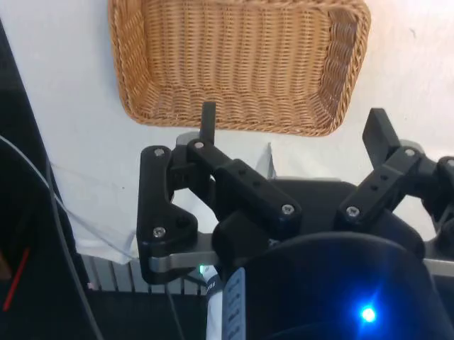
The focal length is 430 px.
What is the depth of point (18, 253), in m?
1.195
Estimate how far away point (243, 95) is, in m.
0.615
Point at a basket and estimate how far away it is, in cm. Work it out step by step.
Location: (278, 63)
Endpoints: (115, 68), (360, 68)
Apparent size = 360 − 115 = 245 px
Physical size ≈ 30.0 cm
Depth = focal length × physical size / apparent size = 430 × 30.0 / 245 = 52.7 cm
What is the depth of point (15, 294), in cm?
115.5
